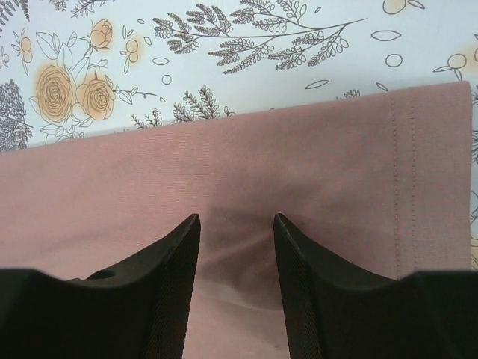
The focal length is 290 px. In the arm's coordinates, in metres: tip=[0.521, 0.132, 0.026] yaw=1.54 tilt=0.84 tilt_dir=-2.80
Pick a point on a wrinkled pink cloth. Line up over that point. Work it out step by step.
Wrinkled pink cloth: pixel (367, 172)
Going straight down, the gripper lands at: (242, 217)
Offset right in the picture ≈ 0.060 m
Offset up in the picture ≈ 0.025 m
Picture right, in the arm's axes = (cos(yaw), sin(yaw)) = (cos(1.54), sin(1.54)) = (0.031, 1.000)
Picture up, in the arm's axes = (-sin(yaw), cos(yaw)) = (-1.000, 0.031)
Move = offset right × picture right + offset up × picture up = 0.060 × (0.031, 1.000) + 0.025 × (-1.000, 0.031) = (-0.023, 0.061) m
Goal = tip + move = (0.521, 0.132) + (-0.023, 0.061) = (0.498, 0.193) m
Distance to move = √((-0.023)² + 0.061²) = 0.065 m
Already lined up (within 0.02 m)? 0.065 ≥ 0.02, so no
